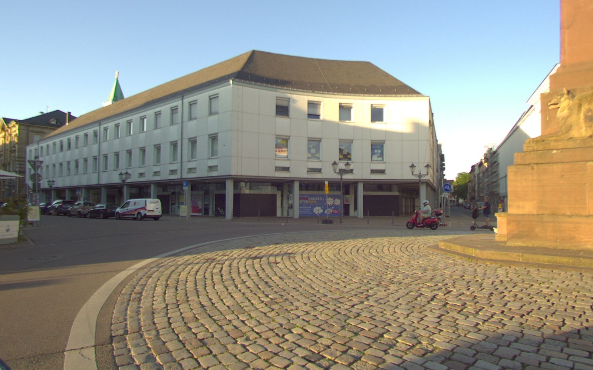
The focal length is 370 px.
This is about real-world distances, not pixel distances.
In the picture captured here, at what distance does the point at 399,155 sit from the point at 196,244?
2752 cm

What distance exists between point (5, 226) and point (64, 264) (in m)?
6.41

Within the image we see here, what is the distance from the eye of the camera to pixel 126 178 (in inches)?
1398

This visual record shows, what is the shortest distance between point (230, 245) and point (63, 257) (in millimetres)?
4506

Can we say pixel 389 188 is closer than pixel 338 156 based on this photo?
No

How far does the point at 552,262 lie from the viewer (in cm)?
713

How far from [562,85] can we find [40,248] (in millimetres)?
15372

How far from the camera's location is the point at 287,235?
49.3 feet

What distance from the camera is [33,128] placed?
76380 mm

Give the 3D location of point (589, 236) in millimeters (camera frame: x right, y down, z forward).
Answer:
(6040, 1029, 7666)

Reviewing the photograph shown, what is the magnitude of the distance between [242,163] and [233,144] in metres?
1.79

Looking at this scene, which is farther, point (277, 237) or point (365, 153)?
point (365, 153)

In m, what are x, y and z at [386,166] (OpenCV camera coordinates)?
(8.71, -1.73, 35.72)

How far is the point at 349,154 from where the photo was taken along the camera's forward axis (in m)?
35.7

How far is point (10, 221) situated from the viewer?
13.0m

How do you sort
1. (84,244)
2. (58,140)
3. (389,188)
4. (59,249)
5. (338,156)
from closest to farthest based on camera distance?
(59,249), (84,244), (338,156), (389,188), (58,140)

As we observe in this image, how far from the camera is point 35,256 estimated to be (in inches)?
385

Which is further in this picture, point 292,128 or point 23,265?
point 292,128

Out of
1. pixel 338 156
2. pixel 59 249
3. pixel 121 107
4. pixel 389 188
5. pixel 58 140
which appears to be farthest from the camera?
pixel 58 140

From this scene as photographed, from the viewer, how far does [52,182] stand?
5954cm

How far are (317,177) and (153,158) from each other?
1799 centimetres

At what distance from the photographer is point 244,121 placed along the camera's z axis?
3187cm

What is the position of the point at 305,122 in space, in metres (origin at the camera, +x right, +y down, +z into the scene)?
(0.88, -5.63, 34.48)
